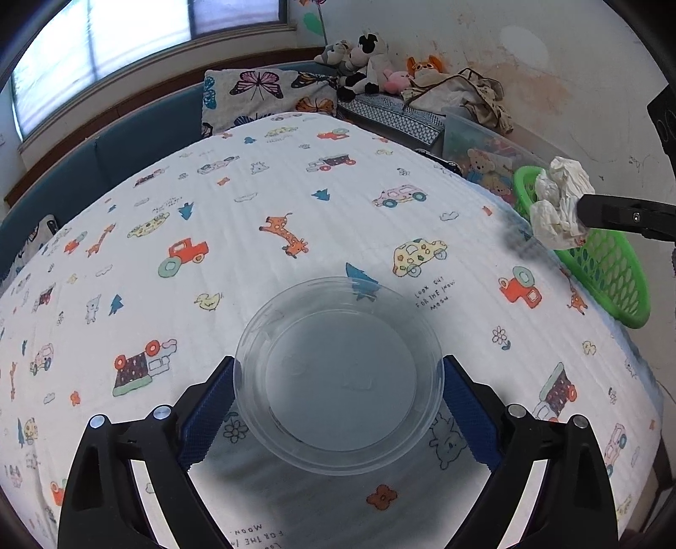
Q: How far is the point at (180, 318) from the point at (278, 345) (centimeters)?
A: approx 7 cm
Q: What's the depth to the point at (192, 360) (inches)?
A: The depth is 5 in.
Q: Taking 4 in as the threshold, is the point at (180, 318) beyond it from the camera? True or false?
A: true
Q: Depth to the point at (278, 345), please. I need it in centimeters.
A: About 13 cm.
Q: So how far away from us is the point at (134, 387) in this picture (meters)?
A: Close to 0.11 m.
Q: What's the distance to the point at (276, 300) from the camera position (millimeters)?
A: Maybe 143 mm.
